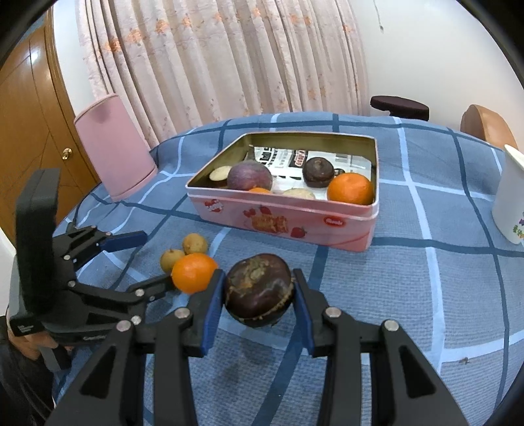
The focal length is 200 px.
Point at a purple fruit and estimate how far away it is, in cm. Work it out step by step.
Location: (249, 175)
Endpoints: (228, 175), (271, 175)
Apparent span = 271 − 228 = 43 px
True span ≈ 4.8 cm
Depth = focal length × true span / apparent span = 200 × 4.8 / 43 = 22.3 cm
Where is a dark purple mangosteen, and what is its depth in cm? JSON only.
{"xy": [258, 289], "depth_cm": 9.5}
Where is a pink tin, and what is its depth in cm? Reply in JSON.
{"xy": [294, 223], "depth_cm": 17.1}
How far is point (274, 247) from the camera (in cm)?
18.6
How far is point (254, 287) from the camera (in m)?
0.096
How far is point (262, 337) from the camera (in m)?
0.126
